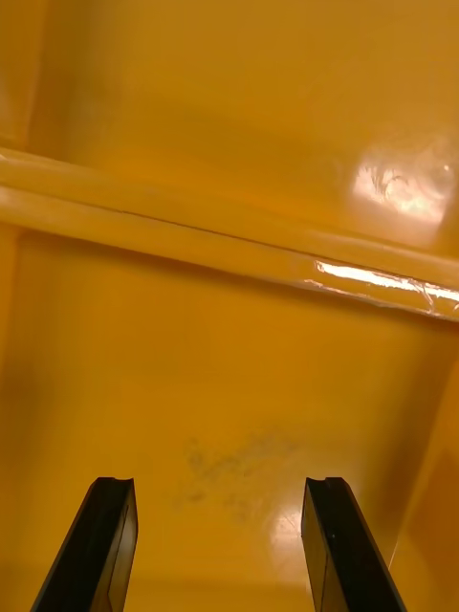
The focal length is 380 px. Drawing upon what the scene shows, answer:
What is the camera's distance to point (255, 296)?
0.794 feet

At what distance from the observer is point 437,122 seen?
0.236m

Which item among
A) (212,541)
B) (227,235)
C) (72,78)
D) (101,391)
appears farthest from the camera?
(212,541)

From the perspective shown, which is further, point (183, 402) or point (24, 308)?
point (183, 402)

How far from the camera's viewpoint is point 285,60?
0.220m

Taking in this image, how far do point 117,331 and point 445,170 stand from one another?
9.23 inches

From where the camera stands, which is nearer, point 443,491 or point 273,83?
point 273,83

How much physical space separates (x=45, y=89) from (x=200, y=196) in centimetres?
12.2

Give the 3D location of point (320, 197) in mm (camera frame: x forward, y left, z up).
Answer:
(236, -62, 68)

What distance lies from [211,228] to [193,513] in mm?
205

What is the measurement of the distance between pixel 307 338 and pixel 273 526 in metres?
0.142

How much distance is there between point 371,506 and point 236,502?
103 millimetres

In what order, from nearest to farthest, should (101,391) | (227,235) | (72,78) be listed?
(227,235) → (72,78) → (101,391)

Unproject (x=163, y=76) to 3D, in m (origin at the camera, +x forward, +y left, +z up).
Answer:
(0.214, 0.033, 0.131)

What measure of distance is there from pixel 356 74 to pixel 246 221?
0.135m

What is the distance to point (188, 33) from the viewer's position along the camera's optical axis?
21.2 cm

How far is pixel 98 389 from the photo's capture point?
0.791 feet

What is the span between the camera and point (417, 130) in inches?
9.28

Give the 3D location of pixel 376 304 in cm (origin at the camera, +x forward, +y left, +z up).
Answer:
(18.6, -7.7, 0.1)

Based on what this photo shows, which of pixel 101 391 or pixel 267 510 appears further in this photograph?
pixel 267 510

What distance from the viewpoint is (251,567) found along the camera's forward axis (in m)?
0.277

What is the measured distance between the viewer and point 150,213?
0.165 metres

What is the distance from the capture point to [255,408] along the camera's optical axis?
256 millimetres
